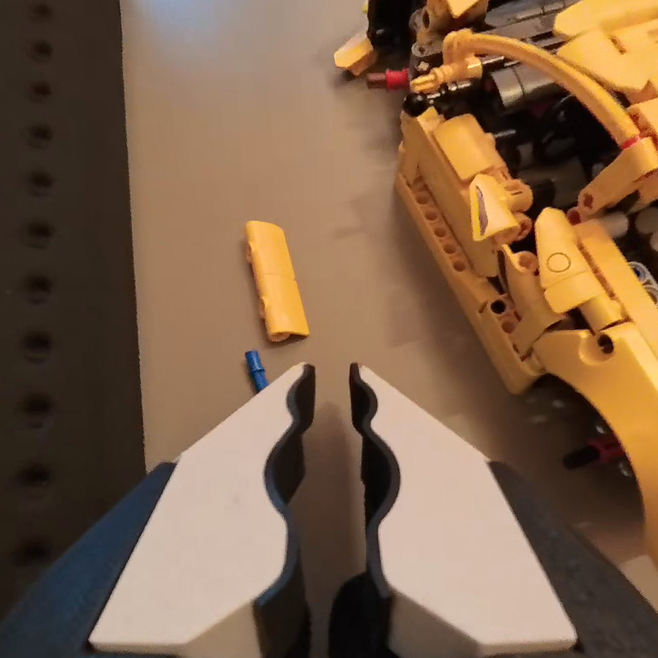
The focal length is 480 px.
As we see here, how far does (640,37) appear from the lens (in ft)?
0.467

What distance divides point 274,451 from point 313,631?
0.074 m

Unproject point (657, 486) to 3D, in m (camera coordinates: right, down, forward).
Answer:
(0.082, 0.040, 0.111)

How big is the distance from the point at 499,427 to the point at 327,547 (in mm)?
71

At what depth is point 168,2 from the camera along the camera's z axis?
0.262 metres

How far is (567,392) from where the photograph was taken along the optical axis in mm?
166

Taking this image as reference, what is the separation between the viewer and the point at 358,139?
0.728 ft

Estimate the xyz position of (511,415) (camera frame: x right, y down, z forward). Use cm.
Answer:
(6.4, 3.2, 16.2)

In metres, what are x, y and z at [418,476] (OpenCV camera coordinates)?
(0.017, 0.029, 0.087)

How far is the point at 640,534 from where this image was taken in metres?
0.141

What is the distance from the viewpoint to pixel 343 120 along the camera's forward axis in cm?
22.7

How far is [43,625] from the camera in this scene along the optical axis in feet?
0.195

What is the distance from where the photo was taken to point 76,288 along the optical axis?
165 mm

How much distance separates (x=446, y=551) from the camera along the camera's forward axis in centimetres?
7.0
